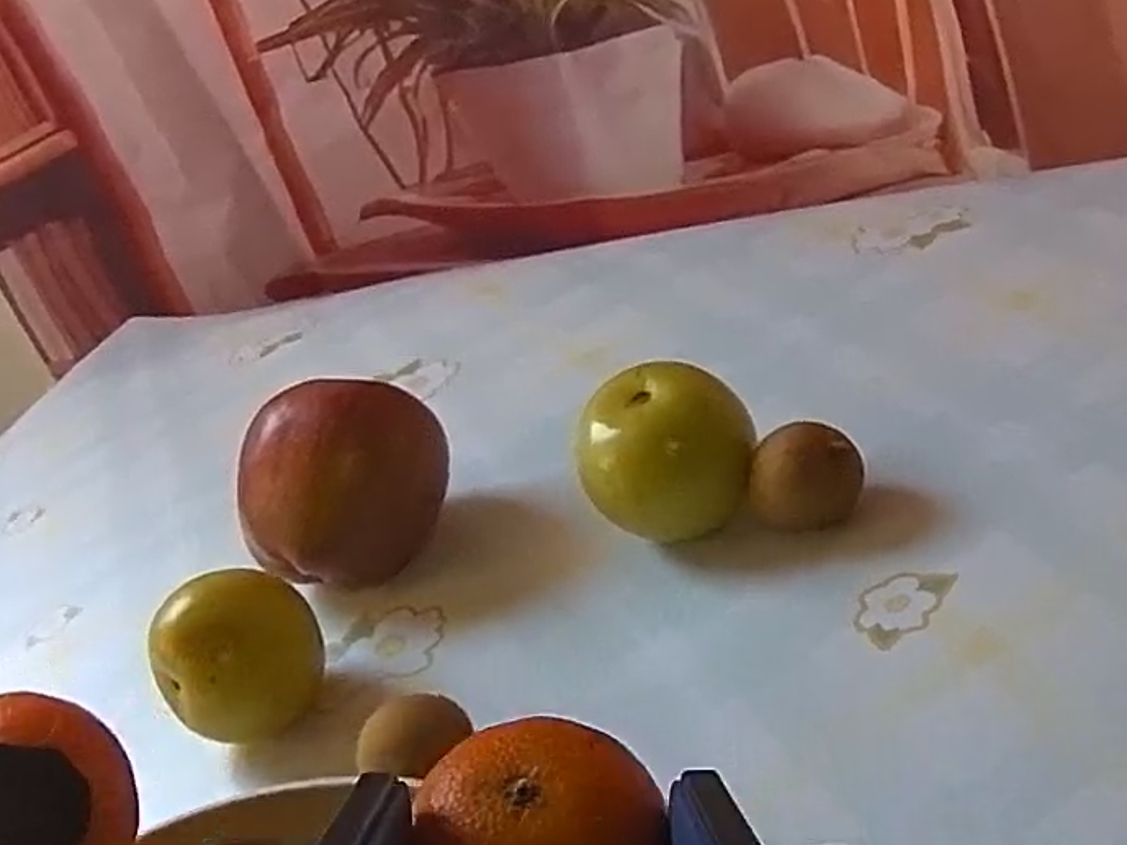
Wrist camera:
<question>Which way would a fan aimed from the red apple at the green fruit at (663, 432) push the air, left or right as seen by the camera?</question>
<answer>Right</answer>
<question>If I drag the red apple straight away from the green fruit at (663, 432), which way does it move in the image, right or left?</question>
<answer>Left</answer>
